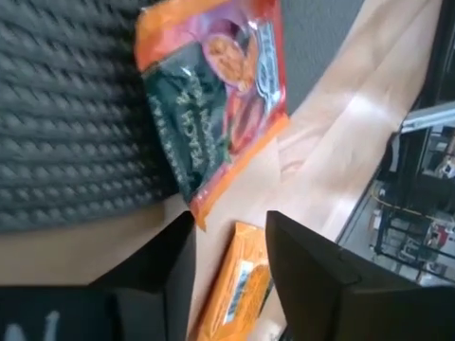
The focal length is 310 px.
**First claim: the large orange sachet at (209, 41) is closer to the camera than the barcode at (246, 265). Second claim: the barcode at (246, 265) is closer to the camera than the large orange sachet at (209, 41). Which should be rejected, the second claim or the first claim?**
the second claim

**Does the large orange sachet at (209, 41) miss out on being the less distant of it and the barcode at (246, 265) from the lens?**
no

